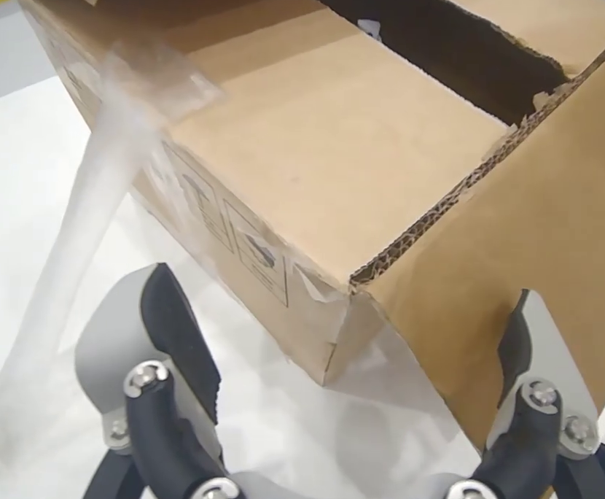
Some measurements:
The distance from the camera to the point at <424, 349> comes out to 10.5 centimeters.
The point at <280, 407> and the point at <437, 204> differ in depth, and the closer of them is the point at <437, 204>.
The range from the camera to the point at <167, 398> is 7.9 centimeters.
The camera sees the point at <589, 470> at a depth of 6.3 centimeters.
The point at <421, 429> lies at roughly 22.2 centimeters from the camera.
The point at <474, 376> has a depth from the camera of 11.1 centimeters.
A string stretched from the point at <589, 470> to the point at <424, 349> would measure 5.1 centimeters.
